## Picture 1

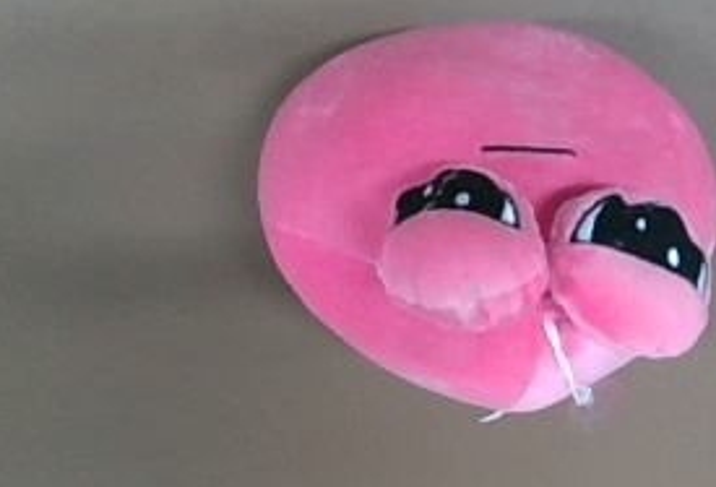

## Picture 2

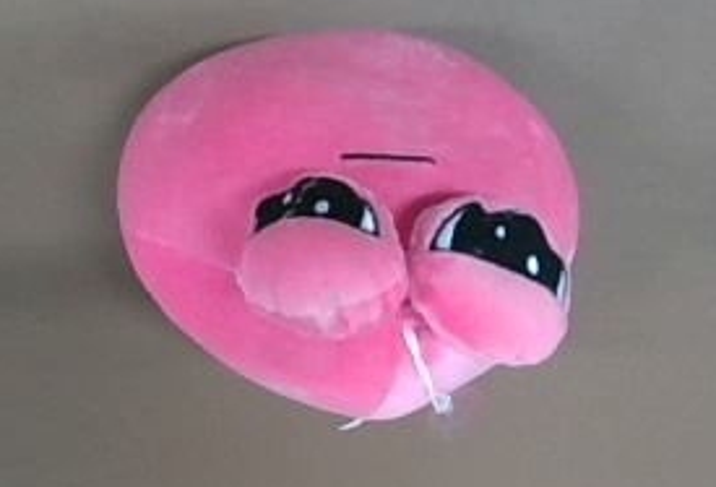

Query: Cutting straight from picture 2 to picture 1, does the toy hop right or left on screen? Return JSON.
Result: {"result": "right"}
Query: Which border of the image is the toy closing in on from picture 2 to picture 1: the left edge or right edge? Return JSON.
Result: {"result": "right edge"}
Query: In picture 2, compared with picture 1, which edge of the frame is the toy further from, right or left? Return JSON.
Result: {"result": "right"}
